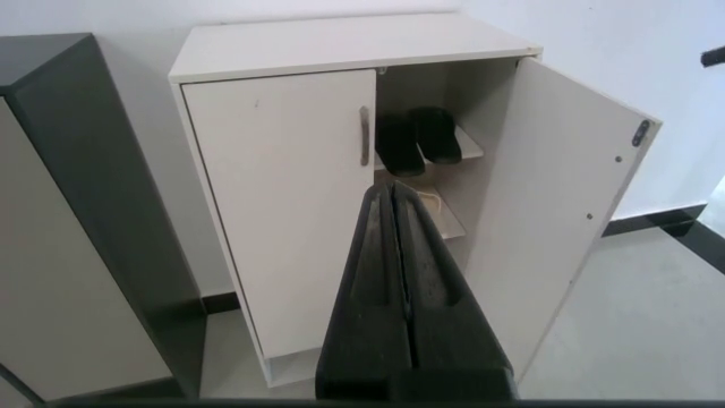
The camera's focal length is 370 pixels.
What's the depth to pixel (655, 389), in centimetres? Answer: 93.9 centimetres, roughly.
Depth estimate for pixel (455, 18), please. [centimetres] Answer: I'd say 70.1 centimetres.
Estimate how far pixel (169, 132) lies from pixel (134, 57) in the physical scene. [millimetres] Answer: Around 144 millimetres.
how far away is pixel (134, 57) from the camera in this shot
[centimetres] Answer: About 64.9 centimetres from the camera.
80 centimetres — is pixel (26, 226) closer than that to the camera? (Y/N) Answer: Y
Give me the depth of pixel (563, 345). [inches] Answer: Close to 39.5 inches.
